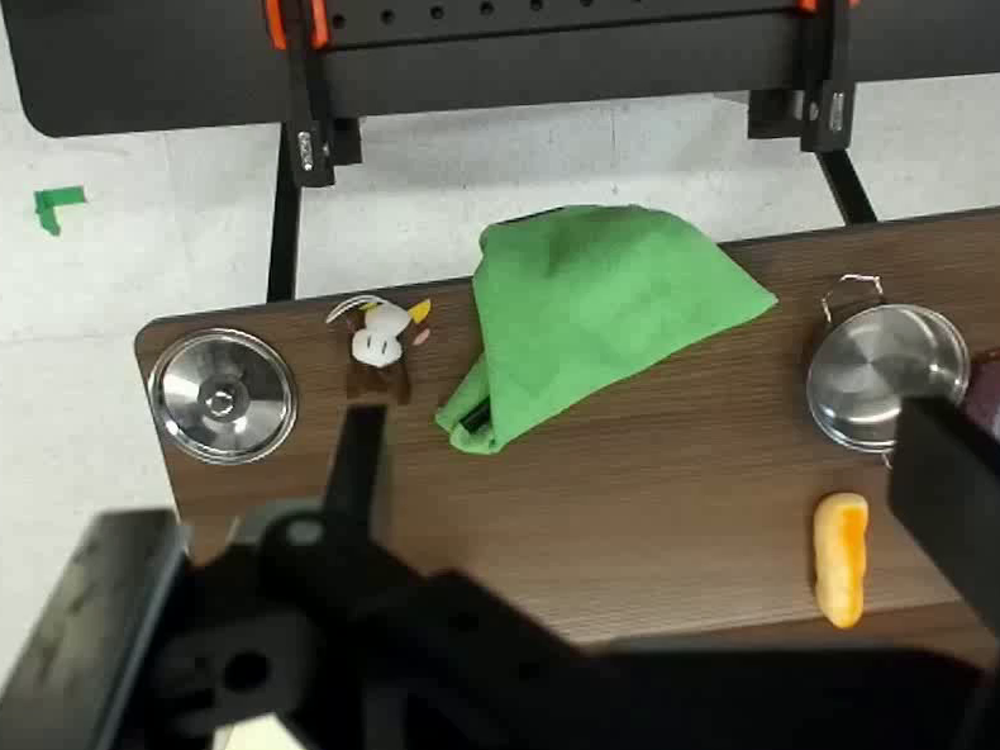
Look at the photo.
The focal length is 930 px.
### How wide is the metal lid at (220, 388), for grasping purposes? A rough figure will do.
Width-wise, the metal lid at (220, 388) comes in at 0.10 meters.

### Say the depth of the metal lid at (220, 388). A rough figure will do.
The metal lid at (220, 388) sits 0.63 meters from the camera.

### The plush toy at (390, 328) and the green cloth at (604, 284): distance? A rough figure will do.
Taking depth into account, the plush toy at (390, 328) and the green cloth at (604, 284) are 0.14 meters apart.

